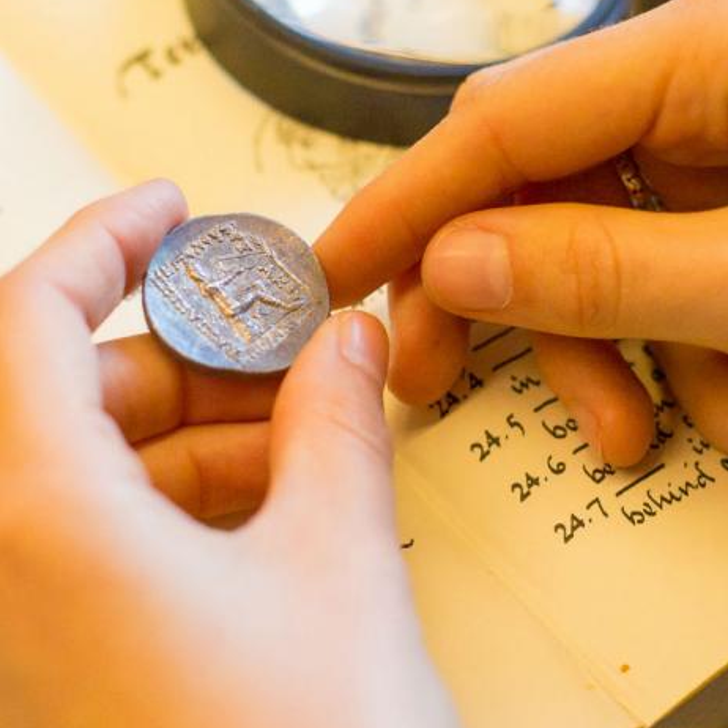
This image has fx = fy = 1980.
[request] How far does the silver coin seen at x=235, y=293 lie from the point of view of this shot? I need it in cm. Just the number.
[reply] 30.0
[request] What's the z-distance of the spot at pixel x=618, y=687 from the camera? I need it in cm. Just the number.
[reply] 28.5
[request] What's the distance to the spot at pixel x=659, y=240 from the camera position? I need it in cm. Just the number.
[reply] 27.9
